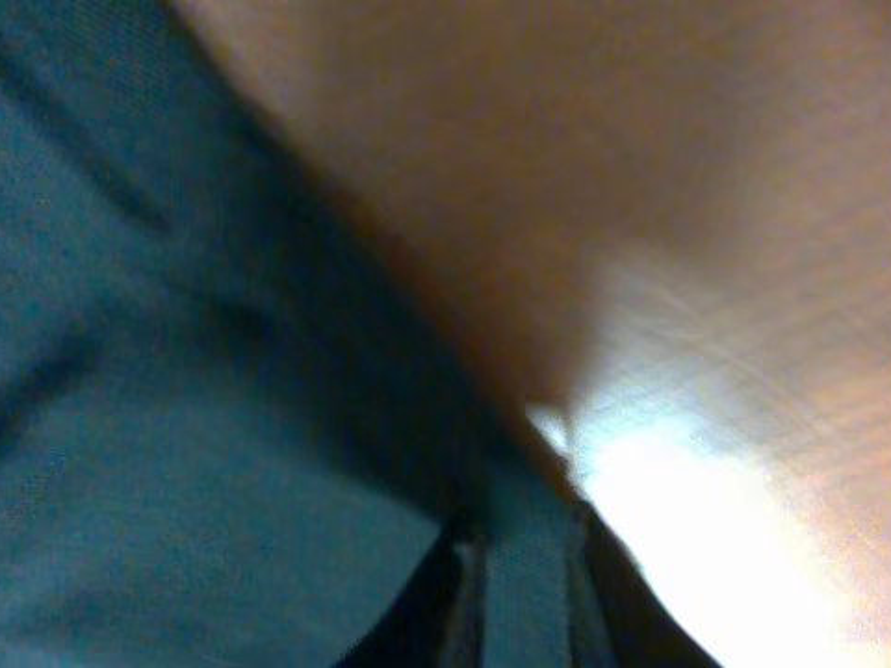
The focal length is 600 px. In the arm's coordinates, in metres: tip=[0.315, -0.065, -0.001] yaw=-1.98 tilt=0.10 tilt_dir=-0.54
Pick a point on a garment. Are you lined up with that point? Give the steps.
Garment: pixel (238, 492)
Where the gripper would land: (518, 510)
Offset right in the picture ≈ -0.048 m
Offset up in the picture ≈ 0.003 m
Picture right, in the arm's axes = (cos(yaw), sin(yaw)) = (cos(-1.98), sin(-1.98)) = (-0.398, -0.917)
Picture up, in the arm's axes = (-sin(yaw), cos(yaw)) = (0.917, -0.398)
Move = offset right × picture right + offset up × picture up = -0.048 × (-0.398, -0.917) + 0.003 × (0.917, -0.398) = (0.022, 0.043) m
New position = tip + move = (0.315, -0.065) + (0.022, 0.043) = (0.337, -0.022) m
Distance to move = √(0.022² + 0.043²) = 0.048 m
Lined up (within 0.02 m)? 0.048 ≥ 0.02, so no
